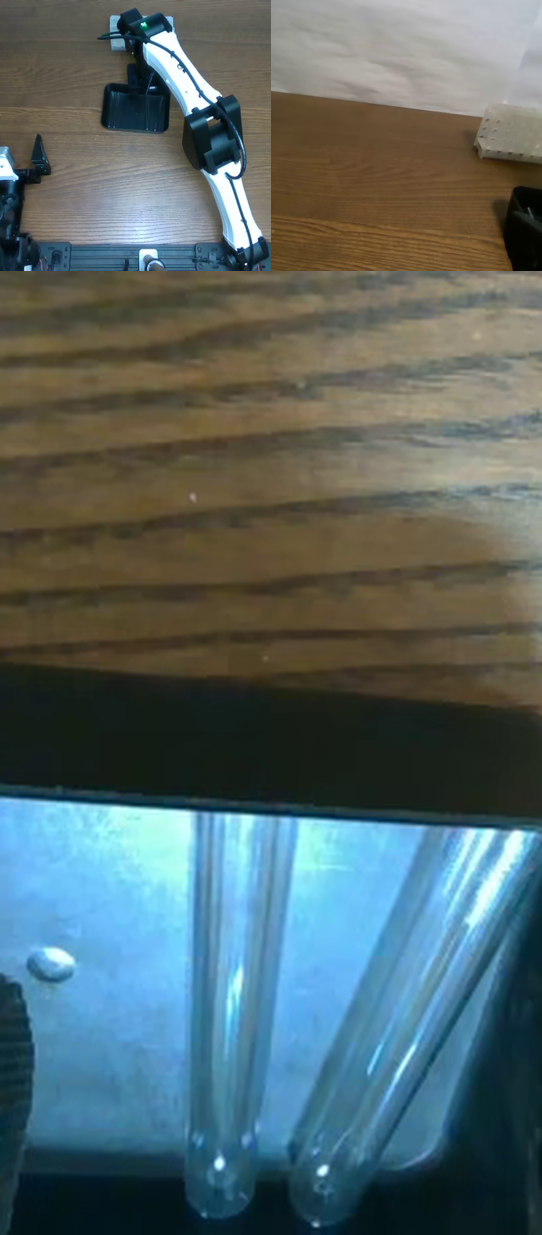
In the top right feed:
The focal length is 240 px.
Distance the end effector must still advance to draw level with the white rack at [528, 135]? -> Estimated 13.8 in.
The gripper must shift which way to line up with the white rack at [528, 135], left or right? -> For the white rack at [528, 135], it's right.
